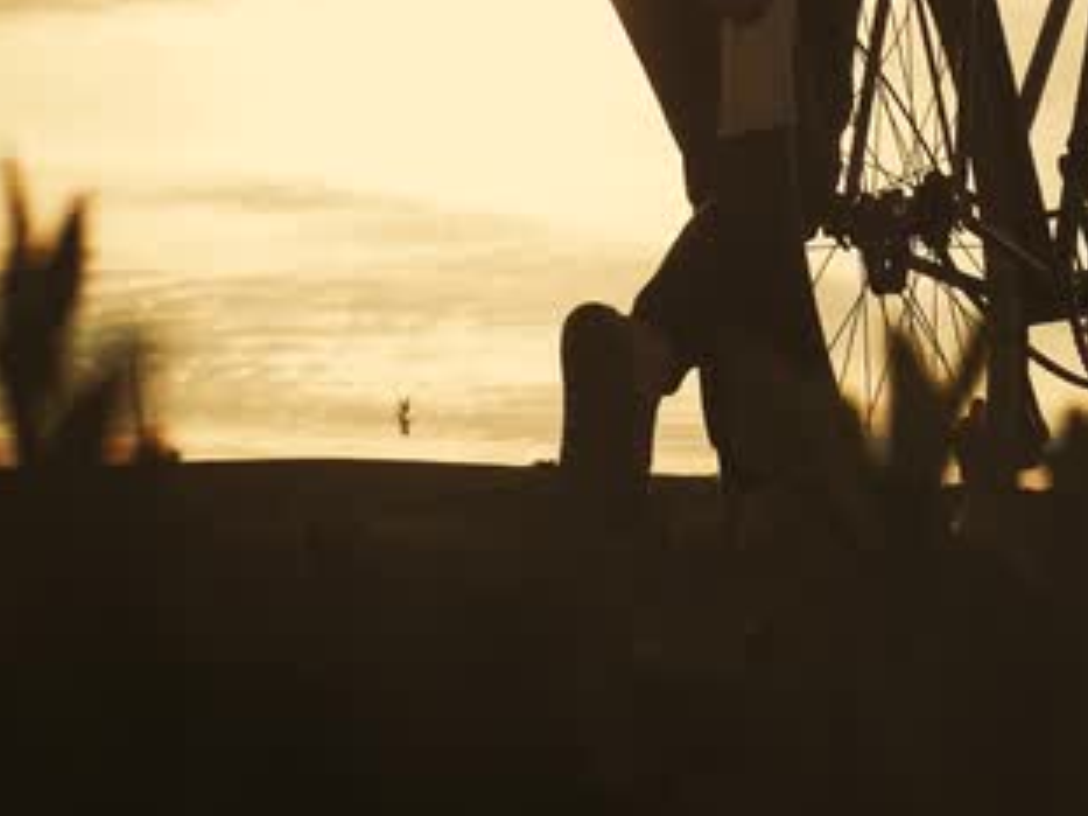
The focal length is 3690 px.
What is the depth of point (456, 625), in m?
3.04
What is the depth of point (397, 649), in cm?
306.3
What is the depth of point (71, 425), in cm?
289.4
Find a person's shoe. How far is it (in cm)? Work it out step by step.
Position in the image: (606, 408)
Edges: (596, 306), (613, 506)
Size in the image = √((613 - 596)² + (506 - 306)²) = 201 px
True size ≈ 24.2 cm
Depth = focal length · true size / size in the image = 3690 · 24.2 / 201 = 444.3 cm
